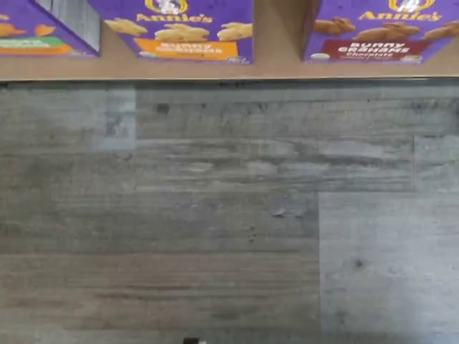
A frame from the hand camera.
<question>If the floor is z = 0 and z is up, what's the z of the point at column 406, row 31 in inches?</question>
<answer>7.1</answer>
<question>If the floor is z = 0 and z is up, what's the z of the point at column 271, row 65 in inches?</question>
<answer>2.7</answer>
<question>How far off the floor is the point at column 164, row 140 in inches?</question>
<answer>0.0</answer>
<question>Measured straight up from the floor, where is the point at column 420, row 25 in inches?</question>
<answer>7.6</answer>
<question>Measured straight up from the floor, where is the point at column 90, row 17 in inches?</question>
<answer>4.1</answer>
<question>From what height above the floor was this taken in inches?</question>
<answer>23.0</answer>
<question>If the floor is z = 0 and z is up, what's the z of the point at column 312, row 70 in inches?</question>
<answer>2.7</answer>
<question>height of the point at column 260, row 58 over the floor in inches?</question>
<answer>2.7</answer>
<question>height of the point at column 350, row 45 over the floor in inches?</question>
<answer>5.4</answer>
